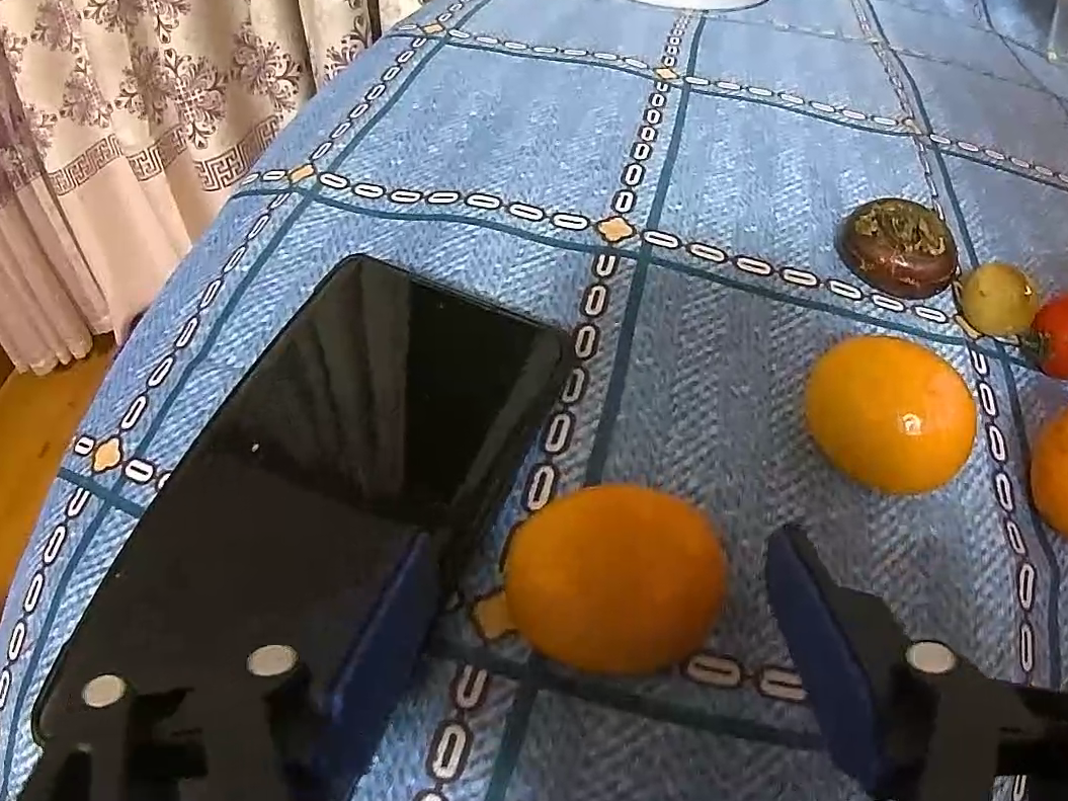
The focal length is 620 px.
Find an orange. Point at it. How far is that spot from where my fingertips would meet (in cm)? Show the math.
Where the fingertips would meet: at (600, 534), depth ≈ 13.1 cm
Orange: at (615, 575), depth ≈ 10.2 cm
Forward = object depth - fingertip depth = 10.2 - 13.1 = -2.9 cm
Right of the fingertips ≈ 0.3 cm
Down from the fingertips ≈ 0.0 cm
Total distance = sqrt(forward^2 + right^2 + down^2) = sqrt((-2.9)^2 + 0.3^2 + 0.0^2) = 2.9 cm
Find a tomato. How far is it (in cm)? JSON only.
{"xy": [1065, 333], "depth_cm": 15.9}
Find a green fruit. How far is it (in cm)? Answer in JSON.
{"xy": [998, 293], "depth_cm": 17.0}
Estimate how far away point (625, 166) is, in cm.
22.6
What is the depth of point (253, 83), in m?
0.659
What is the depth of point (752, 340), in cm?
17.7
